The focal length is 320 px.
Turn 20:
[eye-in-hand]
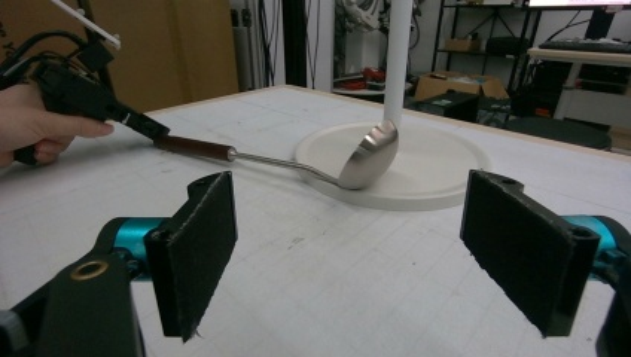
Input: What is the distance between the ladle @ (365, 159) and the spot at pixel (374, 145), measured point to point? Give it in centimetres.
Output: 1.4 centimeters.
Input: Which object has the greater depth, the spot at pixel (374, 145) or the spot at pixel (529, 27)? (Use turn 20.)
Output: The spot at pixel (529, 27).
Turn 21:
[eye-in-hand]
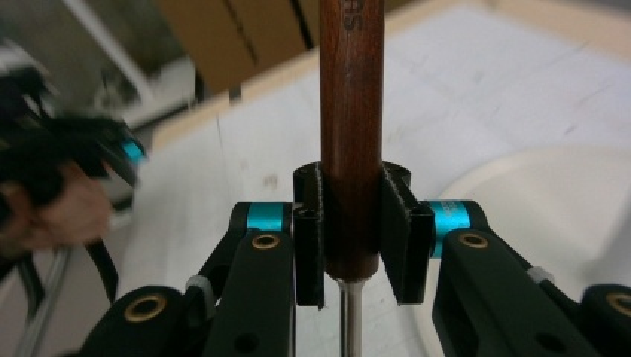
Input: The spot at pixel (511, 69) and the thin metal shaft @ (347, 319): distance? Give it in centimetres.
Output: 33.0 centimeters.
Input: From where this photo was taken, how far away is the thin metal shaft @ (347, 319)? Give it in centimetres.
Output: 11.1 centimeters.
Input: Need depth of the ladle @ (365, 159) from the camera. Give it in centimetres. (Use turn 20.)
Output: 25.7 centimeters.
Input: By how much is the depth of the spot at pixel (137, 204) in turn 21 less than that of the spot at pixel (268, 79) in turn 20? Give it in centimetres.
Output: 107.6 centimeters.
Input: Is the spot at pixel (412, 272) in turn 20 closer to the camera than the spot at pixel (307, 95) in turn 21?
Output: Yep.
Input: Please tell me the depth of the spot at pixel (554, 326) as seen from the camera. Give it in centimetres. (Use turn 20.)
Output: 6.9 centimeters.
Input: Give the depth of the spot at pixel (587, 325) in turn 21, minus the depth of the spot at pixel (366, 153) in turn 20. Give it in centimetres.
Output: -20.0 centimeters.
